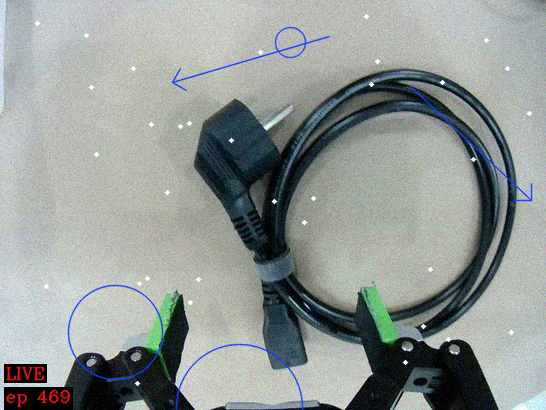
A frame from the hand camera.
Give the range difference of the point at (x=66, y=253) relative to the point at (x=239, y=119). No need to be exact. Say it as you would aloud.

forty-nine millimetres

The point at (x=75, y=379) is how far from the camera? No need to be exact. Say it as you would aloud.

seventy-four millimetres

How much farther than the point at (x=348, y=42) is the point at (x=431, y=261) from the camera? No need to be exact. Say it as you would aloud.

twenty-seven millimetres

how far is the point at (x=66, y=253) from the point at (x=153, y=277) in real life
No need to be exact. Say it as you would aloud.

sixty-nine millimetres

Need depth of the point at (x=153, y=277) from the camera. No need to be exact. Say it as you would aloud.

one hundred eighty millimetres

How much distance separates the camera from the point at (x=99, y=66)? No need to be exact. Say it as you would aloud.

one hundred fifty-one millimetres

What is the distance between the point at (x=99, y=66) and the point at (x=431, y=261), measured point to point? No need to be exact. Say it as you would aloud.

two hundred thirty-six millimetres

